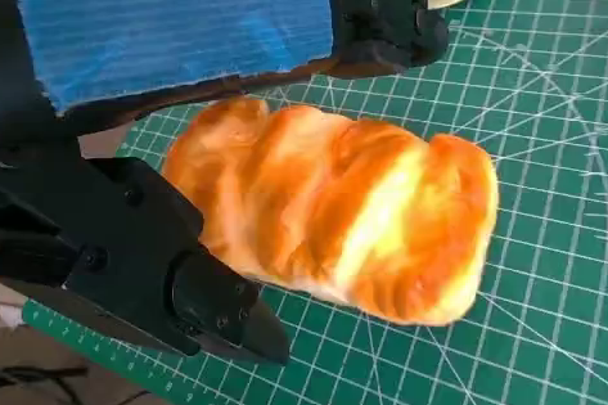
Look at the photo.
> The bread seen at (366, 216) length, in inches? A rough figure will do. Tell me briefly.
Estimated 4 inches.
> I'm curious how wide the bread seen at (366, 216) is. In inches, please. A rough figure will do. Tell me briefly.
roughly 2 inches
